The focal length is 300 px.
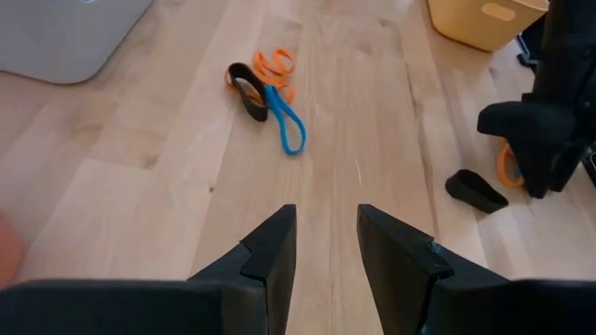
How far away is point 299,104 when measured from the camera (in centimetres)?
30.1

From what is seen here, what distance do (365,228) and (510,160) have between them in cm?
32.0

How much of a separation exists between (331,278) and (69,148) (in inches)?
8.35

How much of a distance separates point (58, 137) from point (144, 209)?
88 millimetres

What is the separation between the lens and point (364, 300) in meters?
0.21

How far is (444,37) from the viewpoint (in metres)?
0.46

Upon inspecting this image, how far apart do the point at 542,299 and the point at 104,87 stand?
0.30 meters

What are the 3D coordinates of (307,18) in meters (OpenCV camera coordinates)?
(0.009, -0.198, 0.390)

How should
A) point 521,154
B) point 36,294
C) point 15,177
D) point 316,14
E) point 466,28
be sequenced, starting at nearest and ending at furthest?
point 36,294
point 15,177
point 521,154
point 316,14
point 466,28

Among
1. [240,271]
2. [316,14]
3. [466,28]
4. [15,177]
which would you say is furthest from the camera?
[466,28]

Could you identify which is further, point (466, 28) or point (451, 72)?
point (466, 28)

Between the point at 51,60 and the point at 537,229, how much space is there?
44.6 centimetres

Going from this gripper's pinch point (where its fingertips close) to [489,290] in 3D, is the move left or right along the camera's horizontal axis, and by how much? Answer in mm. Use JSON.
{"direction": "right", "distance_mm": 18}

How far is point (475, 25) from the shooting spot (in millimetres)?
429

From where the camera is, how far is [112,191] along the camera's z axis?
20.8cm

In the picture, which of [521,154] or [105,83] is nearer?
[105,83]

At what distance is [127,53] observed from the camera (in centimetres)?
28.0

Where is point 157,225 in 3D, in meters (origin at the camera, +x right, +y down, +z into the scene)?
(-0.097, 0.037, 0.204)

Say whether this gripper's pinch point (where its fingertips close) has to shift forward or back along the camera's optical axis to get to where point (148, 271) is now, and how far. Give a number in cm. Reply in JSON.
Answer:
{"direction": "forward", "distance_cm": 7.8}

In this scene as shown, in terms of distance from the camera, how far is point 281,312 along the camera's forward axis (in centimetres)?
7.5

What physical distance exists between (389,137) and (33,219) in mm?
293

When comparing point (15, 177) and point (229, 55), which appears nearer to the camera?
point (15, 177)

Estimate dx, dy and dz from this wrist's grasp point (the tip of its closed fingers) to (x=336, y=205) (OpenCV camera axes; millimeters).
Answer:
(20, 9, 140)

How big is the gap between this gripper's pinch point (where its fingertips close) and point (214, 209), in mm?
133

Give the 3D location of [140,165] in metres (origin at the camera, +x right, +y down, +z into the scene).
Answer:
(-0.119, -0.004, 0.224)

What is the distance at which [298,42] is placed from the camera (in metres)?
0.36

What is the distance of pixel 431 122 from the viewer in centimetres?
33.9
